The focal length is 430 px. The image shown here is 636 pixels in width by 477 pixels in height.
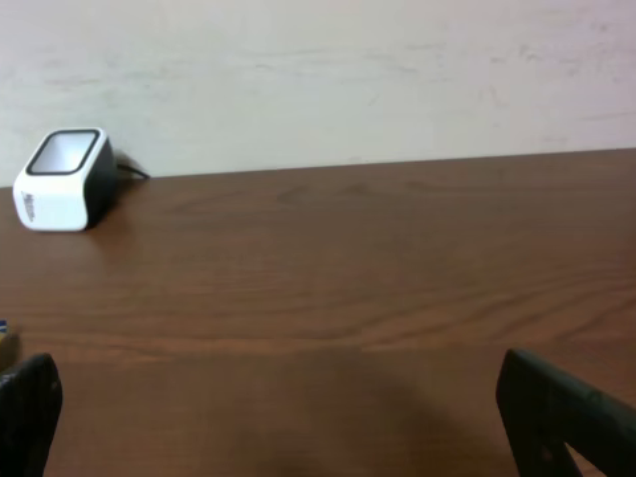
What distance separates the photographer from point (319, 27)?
20.31 inches

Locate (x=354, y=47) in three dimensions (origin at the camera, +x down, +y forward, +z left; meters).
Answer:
(-0.235, 0.532, -0.043)

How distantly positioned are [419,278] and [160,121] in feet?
1.28

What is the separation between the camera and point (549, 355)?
0.31m

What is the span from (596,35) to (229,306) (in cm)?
54.8

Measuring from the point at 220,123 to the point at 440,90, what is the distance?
0.29 m

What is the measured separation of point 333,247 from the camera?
0.43 meters

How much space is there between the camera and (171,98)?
54.1 cm

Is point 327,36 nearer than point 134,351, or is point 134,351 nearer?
point 134,351

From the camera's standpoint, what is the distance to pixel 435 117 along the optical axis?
58.7cm

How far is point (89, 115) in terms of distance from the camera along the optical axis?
0.54 metres

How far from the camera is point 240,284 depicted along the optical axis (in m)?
0.39

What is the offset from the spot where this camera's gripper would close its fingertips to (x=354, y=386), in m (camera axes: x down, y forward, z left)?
(0.064, 0.196, -0.034)

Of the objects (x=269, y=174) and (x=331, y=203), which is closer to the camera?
(x=331, y=203)

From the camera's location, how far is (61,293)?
37.2cm

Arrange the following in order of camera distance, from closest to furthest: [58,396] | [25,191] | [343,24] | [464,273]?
[58,396] < [464,273] < [25,191] < [343,24]

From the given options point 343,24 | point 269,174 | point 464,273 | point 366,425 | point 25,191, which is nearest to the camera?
point 366,425

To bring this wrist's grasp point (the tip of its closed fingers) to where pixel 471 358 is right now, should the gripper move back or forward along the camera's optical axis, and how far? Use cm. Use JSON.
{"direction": "forward", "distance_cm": 21.7}

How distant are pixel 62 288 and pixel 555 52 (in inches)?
24.61

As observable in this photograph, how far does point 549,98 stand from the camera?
0.59m

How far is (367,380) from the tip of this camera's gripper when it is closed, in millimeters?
214

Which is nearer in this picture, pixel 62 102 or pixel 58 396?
pixel 58 396

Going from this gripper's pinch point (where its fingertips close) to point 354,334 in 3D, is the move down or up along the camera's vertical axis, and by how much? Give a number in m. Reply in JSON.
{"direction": "down", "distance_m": 0.038}

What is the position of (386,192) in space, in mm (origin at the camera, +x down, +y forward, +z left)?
(-56, 534, -81)

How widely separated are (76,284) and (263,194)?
24.2 centimetres

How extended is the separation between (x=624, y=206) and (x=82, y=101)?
2.147 ft

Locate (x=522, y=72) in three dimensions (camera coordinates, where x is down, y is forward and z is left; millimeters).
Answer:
(-210, 568, -256)
